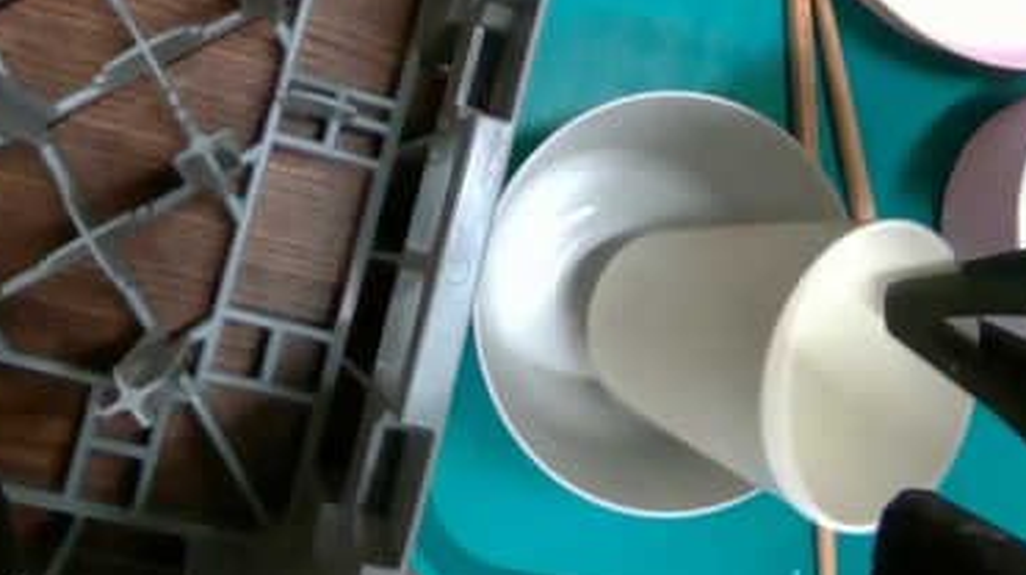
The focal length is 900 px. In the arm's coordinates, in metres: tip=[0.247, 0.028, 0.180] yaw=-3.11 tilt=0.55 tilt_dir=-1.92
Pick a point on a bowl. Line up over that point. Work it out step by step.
Bowl: at (670, 161)
Where the gripper would land: (313, 348)
Gap right in the picture ≈ 0.111 m
Gap up in the picture ≈ 0.059 m
Picture right, in the arm's axes = (cos(yaw), sin(yaw)) = (cos(-3.11), sin(-3.11)) = (-1.000, -0.032)
Picture up, in the arm's axes = (-sin(yaw), cos(yaw)) = (0.032, -1.000)
Move = gap right × picture right + gap up × picture up = 0.111 × (-1.000, -0.032) + 0.059 × (0.032, -1.000) = (-0.109, -0.063) m
Goal = tip + move = (0.247, 0.028) + (-0.109, -0.063) = (0.138, -0.035) m
Length of the move = √((-0.109)² + (-0.063)²) = 0.126 m
Already lined up (within 0.02 m)? 0.126 ≥ 0.02, so no
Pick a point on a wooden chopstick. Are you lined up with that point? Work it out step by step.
Wooden chopstick: at (806, 67)
Where the gripper would land: (313, 348)
Gap right in the picture ≈ 0.168 m
Gap up in the picture ≈ 0.094 m
Picture right, in the arm's axes = (cos(yaw), sin(yaw)) = (cos(-3.11), sin(-3.11)) = (-1.000, -0.032)
Picture up, in the arm's axes = (-sin(yaw), cos(yaw)) = (0.032, -1.000)
Move = gap right × picture right + gap up × picture up = 0.168 × (-1.000, -0.032) + 0.094 × (0.032, -1.000) = (-0.165, -0.099) m
Goal = tip + move = (0.247, 0.028) + (-0.165, -0.099) = (0.082, -0.071) m
Length of the move = √((-0.165)² + (-0.099)²) = 0.192 m
Lined up (within 0.02 m)? 0.192 ≥ 0.02, so no
